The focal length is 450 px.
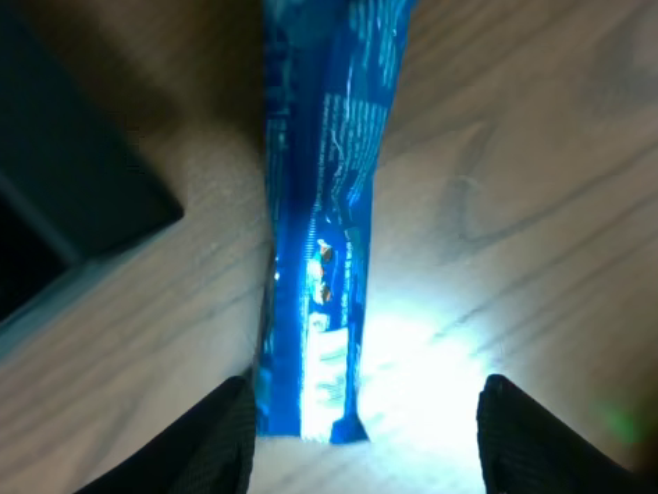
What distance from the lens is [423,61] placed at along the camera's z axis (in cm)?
18.4

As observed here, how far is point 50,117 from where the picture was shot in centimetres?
14.8

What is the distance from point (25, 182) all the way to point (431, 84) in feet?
0.48

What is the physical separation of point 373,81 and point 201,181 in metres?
0.09

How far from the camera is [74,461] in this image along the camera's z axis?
0.22 metres

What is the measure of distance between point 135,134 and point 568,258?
0.646 ft

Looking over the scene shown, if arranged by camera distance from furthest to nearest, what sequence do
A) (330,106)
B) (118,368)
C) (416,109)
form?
(118,368)
(416,109)
(330,106)

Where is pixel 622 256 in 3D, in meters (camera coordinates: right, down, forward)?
(0.139, 0.005, 0.202)

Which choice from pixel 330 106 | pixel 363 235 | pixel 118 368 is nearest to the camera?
pixel 330 106

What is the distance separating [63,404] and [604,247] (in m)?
0.26

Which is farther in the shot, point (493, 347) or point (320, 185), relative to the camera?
point (493, 347)

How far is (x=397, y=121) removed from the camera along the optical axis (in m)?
0.19

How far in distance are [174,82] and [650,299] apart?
237 mm

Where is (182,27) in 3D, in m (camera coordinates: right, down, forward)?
(-0.057, -0.086, 0.180)

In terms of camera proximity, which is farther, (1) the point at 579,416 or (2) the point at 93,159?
(1) the point at 579,416

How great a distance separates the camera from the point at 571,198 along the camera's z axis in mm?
196

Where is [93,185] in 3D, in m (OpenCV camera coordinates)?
(-0.071, -0.019, 0.143)

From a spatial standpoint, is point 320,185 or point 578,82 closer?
point 320,185

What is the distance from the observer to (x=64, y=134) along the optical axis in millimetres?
149

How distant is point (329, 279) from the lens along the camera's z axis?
0.16m

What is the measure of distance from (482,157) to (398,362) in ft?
0.33

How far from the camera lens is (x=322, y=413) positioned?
169 millimetres

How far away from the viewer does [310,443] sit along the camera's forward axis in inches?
8.64
